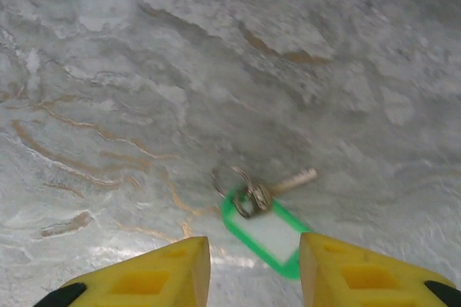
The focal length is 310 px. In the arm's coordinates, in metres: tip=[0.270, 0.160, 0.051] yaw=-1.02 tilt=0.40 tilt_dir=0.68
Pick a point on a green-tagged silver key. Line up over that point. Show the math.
Green-tagged silver key: at (271, 230)
Going straight down, the gripper lands at: (259, 214)
Gap right in the picture ≈ 0.005 m
Gap up in the picture ≈ -0.008 m
Picture right, in the arm's axes = (cos(yaw), sin(yaw)) = (cos(-1.02), sin(-1.02)) = (0.523, -0.852)
Picture up, in the arm's axes = (-sin(yaw), cos(yaw)) = (0.852, 0.523)
Move = gap right · picture right + gap up · picture up = 0.005 · (0.523, -0.852) + (-0.008) · (0.852, 0.523) = (-0.004, -0.008) m
Target = tip + move = (0.270, 0.160) + (-0.004, -0.008) = (0.266, 0.152) m
Distance to move = √((-0.004)² + (-0.008)²) = 0.009 m
Lined up to begin with (within 0.02 m)? 0.009 < 0.02, so yes
